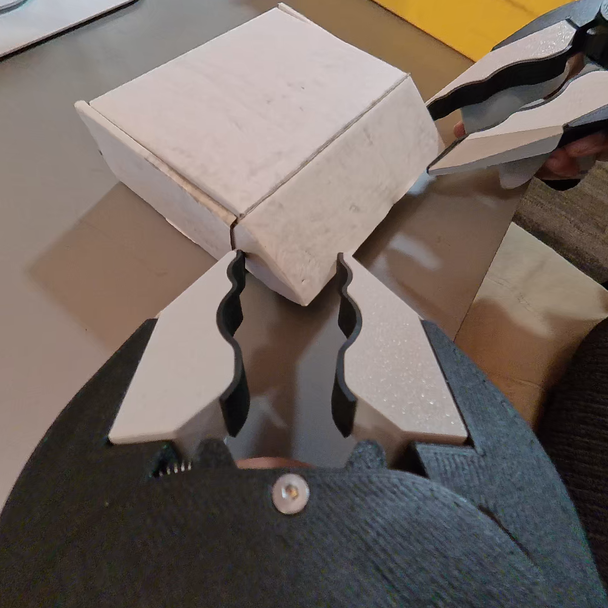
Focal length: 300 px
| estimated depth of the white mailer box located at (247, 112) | 15.3 centimeters |
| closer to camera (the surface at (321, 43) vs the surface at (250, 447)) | The surface at (250, 447) |
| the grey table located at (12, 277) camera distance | 15.9 centimeters |
